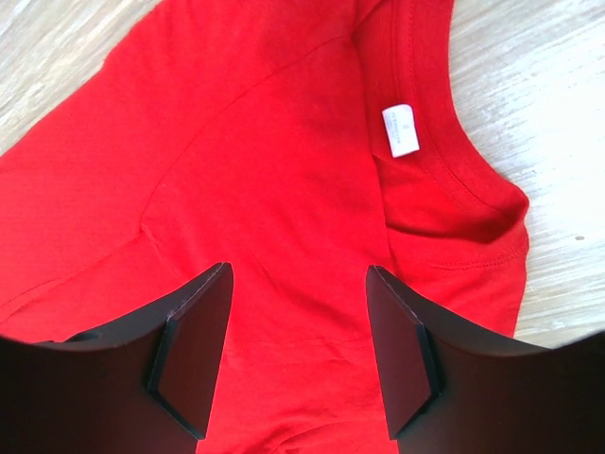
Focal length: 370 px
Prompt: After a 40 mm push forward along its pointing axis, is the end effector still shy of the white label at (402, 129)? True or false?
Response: true

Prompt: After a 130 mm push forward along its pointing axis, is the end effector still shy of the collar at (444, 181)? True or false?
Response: false

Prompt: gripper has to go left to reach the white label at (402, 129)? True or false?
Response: false

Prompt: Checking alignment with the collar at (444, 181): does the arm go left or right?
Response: right

